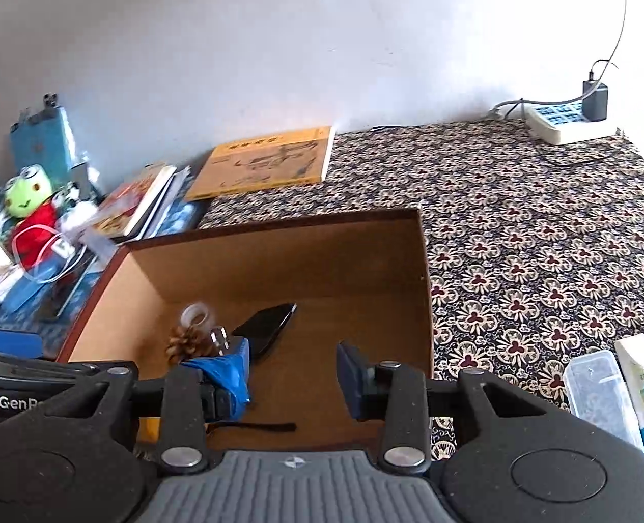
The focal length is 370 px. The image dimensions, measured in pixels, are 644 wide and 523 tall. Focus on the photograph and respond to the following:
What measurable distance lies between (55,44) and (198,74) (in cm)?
37.9

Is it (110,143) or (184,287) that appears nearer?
(184,287)

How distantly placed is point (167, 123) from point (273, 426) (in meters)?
0.66

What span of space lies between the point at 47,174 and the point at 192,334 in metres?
0.70

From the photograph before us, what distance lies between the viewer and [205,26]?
22.56 inches

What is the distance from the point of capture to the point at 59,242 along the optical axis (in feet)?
1.95

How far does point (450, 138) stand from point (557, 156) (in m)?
0.19

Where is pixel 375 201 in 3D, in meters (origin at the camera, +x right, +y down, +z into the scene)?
(0.075, -0.083, 0.518)

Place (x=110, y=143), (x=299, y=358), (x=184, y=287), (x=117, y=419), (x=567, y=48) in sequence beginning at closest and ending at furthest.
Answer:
(x=117, y=419) → (x=299, y=358) → (x=184, y=287) → (x=567, y=48) → (x=110, y=143)

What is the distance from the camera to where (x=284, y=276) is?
0.39 m

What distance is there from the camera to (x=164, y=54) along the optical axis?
613mm

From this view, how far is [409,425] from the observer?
0.07m

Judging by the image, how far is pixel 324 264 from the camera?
1.232 ft

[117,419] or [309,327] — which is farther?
[309,327]

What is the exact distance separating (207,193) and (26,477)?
622mm

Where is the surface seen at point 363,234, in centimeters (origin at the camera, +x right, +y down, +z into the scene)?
(3.7, -2.4, 34.4)

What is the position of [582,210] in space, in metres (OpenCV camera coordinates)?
(0.341, -0.063, 0.408)

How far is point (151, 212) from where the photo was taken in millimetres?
641

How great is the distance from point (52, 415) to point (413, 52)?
675 millimetres

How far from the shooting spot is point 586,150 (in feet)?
1.61

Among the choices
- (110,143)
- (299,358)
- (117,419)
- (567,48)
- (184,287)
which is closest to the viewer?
(117,419)

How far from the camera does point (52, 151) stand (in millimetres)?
704

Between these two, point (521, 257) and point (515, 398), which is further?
point (521, 257)
